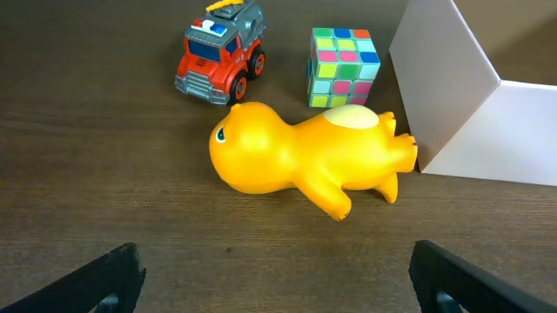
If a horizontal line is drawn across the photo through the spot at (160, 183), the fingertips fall below it.
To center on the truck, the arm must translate left.
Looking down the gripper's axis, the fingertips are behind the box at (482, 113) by 11 centimeters.
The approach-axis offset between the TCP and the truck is 19 centimeters.
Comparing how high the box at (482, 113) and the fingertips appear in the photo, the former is higher.
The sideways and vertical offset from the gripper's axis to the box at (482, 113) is 13 centimeters right and 2 centimeters up.
